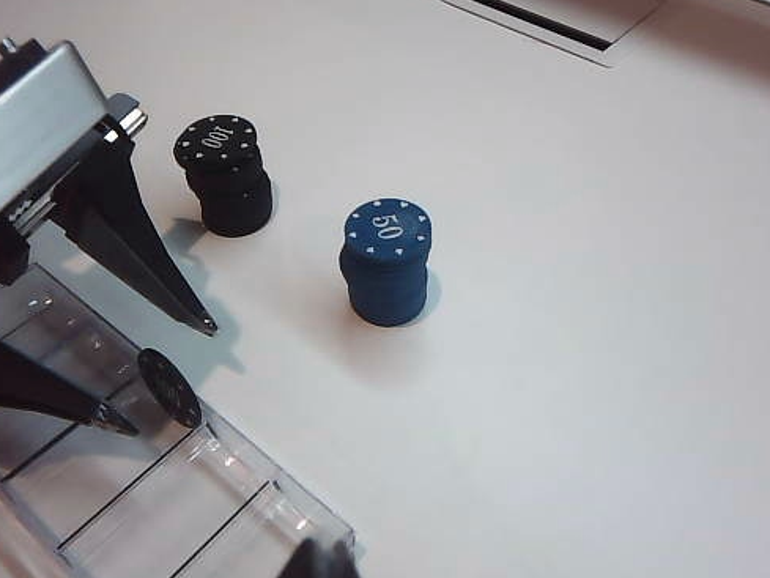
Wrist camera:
Please say whether the small round black poker chip at pixel (170, 388) lies to the right of the robot's hand. Answer: no
what depth is the small round black poker chip at pixel (170, 388) at
(in centimetres) Reply in plain English. Answer: The camera is 29.4 centimetres from the small round black poker chip at pixel (170, 388).
